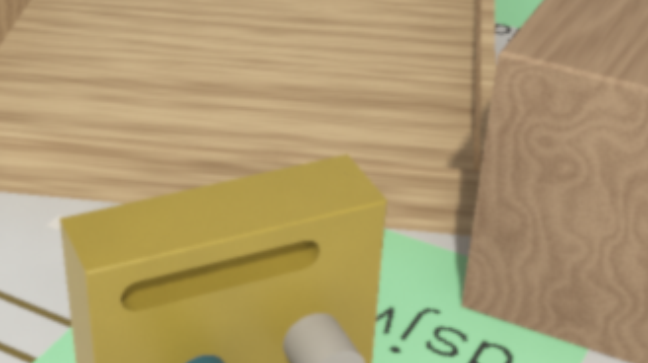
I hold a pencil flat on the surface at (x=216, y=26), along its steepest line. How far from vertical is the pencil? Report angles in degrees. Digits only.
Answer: 90
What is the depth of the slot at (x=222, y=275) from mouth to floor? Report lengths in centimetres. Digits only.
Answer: 0.6
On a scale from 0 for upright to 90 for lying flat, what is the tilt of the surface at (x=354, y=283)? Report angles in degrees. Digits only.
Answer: 0
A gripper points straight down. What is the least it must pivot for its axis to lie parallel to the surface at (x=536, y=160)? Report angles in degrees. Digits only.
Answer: 0
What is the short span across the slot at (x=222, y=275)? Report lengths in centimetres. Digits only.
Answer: 0.8
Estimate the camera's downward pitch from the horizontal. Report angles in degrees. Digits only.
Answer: 34
